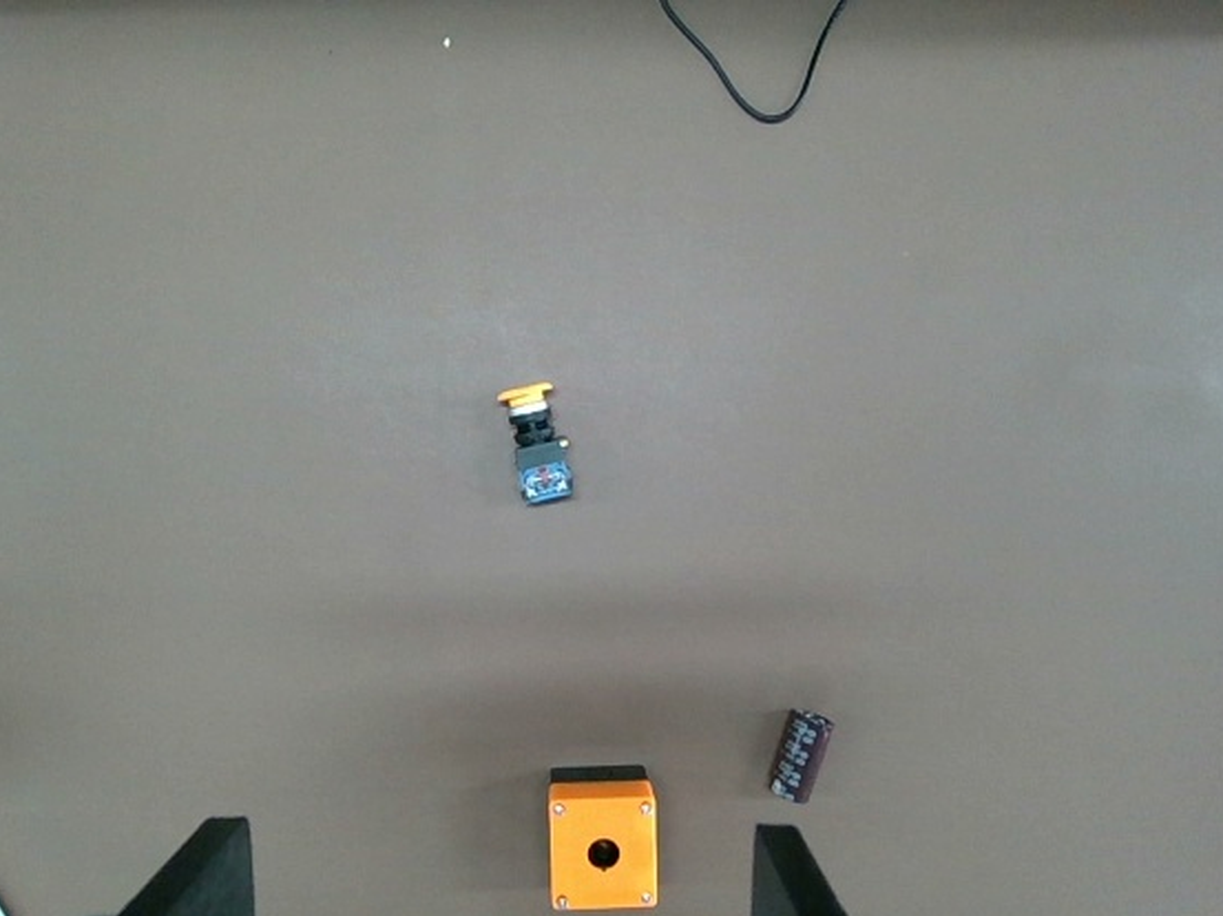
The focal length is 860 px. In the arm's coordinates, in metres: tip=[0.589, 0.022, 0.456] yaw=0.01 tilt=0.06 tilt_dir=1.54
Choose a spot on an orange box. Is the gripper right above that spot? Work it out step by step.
Orange box: pixel (602, 841)
Spot straight below the gripper: (545, 579)
Gap right in the image: about 0.037 m
Gap up in the image: about -0.175 m
Image right, in the arm's axes = (cos(yaw), sin(yaw)) = (cos(0.01), sin(0.01)) = (1.000, 0.010)
Image up, in the arm's axes = (-sin(yaw), cos(yaw)) = (-0.010, 1.000)
Move = gap right * image right + gap up * image up = 0.037 * (1.000, 0.010) + (-0.175) * (-0.010, 1.000) = (0.039, -0.175) m
New position = tip + move = (0.589, 0.022) + (0.039, -0.175) = (0.628, -0.153) m
Length of the move = sqrt(0.039^2 + (-0.175)^2) = 0.179 m
Lined up (within 0.02 m)? 0.179 >= 0.02, so no
